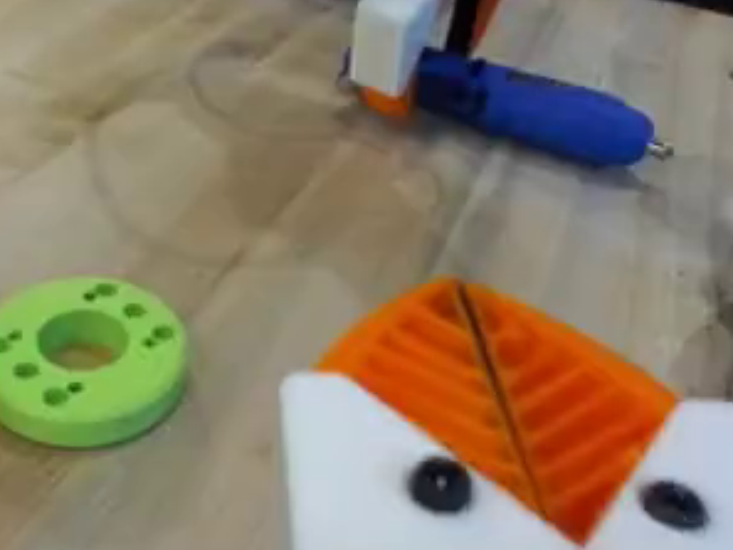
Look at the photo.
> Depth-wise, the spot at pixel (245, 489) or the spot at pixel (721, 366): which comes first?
The spot at pixel (245, 489)
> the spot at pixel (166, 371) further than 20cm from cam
Yes
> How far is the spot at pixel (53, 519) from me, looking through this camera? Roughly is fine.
Approximately 32cm
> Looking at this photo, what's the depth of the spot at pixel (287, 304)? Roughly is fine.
Approximately 44cm
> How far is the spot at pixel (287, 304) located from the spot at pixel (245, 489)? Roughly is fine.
Approximately 12cm
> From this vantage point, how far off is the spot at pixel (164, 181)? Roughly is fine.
Approximately 51cm
